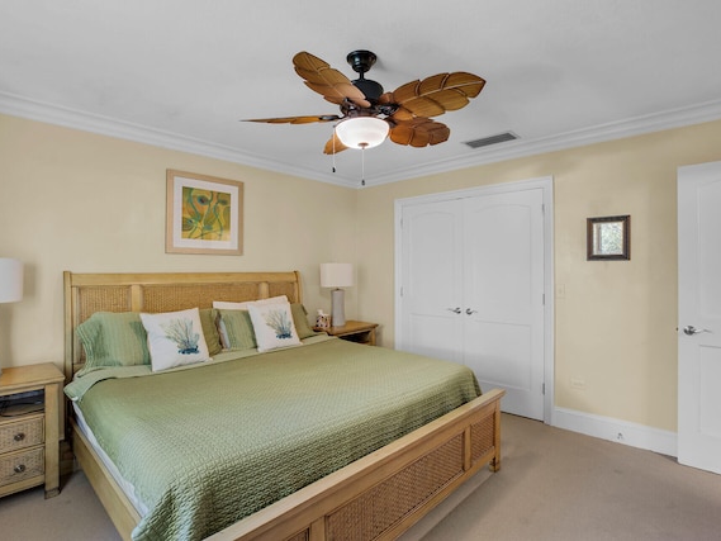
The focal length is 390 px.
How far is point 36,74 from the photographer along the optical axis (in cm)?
226

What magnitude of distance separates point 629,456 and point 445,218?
2.54m

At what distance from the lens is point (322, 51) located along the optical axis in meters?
2.03

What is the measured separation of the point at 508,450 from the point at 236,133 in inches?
130

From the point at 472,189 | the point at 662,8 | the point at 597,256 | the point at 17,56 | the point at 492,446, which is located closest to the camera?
the point at 662,8

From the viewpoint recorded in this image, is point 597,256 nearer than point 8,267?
No

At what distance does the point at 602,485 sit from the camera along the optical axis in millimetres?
2501

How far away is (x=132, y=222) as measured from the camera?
3.16 meters

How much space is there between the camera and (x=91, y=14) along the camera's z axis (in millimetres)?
1732

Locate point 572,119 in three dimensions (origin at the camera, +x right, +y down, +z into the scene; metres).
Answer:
(1.60, -1.14, 2.98)

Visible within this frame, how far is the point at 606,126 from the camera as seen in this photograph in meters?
3.07

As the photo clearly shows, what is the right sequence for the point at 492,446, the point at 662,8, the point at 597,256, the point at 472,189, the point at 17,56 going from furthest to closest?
1. the point at 472,189
2. the point at 597,256
3. the point at 492,446
4. the point at 17,56
5. the point at 662,8

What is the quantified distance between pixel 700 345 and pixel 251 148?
3842 millimetres

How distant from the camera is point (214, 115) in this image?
2.89m

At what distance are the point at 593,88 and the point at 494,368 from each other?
2488 millimetres

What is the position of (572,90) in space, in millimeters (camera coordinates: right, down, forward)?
(1340, -1140, 2500)

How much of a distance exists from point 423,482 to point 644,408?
2.08 meters

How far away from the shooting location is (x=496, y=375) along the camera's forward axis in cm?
381

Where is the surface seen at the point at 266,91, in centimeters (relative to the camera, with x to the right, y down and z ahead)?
(-60, -113, 249)

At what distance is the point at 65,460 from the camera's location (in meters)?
2.64

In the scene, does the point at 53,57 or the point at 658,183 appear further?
the point at 658,183

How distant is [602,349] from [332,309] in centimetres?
258

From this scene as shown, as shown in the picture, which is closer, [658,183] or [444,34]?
[444,34]
